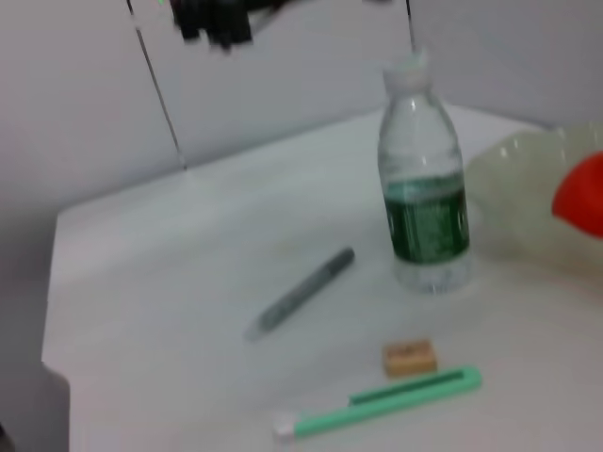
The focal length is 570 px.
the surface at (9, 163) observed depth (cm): 78.5
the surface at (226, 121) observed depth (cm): 87.4
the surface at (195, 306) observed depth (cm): 50.2
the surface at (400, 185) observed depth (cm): 40.6
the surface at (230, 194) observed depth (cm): 73.1
